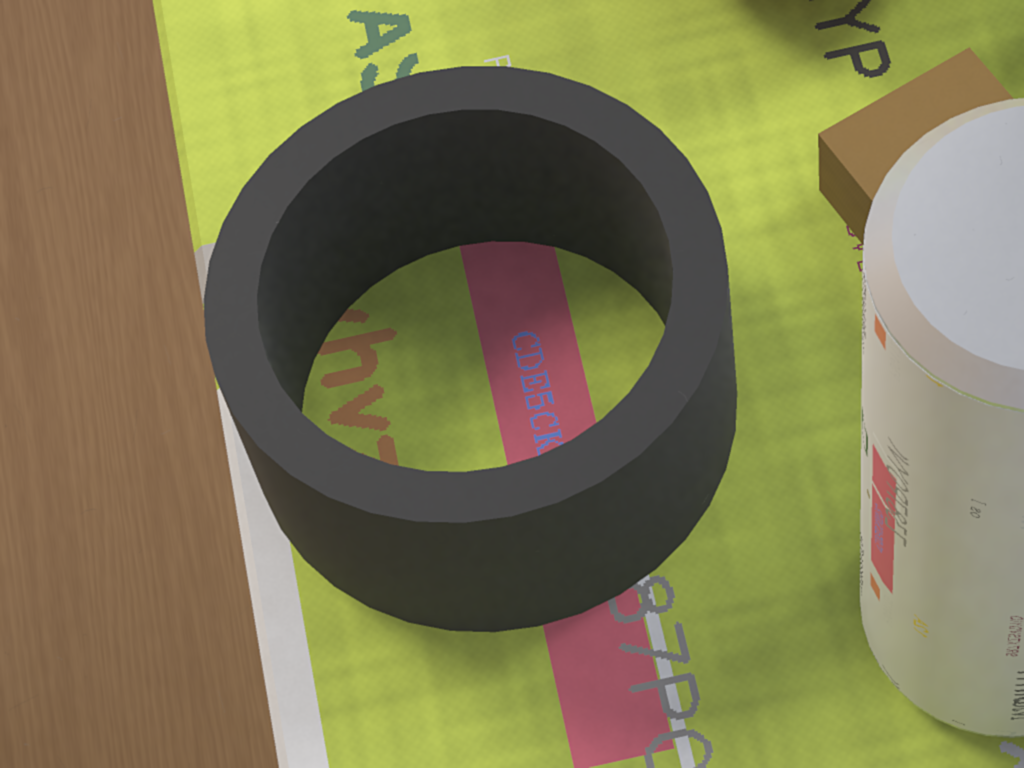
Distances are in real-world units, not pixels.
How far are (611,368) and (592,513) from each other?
0.063 meters

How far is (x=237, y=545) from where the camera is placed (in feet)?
4.736

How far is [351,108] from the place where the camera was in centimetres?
53.3

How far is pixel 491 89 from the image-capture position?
0.532 m

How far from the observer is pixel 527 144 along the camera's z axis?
0.538m

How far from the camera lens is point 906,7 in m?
0.589

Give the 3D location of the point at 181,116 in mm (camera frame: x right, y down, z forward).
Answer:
(-70, -56, 595)

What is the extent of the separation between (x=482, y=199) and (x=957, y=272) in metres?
0.170

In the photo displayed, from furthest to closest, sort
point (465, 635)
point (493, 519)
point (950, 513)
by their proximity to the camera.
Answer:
1. point (465, 635)
2. point (493, 519)
3. point (950, 513)

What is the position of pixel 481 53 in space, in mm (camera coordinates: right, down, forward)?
(-6, -70, 594)

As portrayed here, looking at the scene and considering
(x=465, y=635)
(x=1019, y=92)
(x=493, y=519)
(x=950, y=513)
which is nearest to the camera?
(x=950, y=513)

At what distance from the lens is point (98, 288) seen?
1526mm

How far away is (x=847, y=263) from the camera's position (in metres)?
0.561

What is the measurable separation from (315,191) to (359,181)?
0.012 meters

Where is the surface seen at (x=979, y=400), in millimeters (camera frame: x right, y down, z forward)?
(66, 2, 399)

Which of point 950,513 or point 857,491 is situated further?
point 857,491

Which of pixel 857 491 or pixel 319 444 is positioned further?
pixel 857 491

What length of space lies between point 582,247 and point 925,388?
167 millimetres

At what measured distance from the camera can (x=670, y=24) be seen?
59.3 cm

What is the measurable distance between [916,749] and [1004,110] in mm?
143

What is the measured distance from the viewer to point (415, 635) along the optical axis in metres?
0.533

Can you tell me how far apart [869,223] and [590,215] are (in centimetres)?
14.3
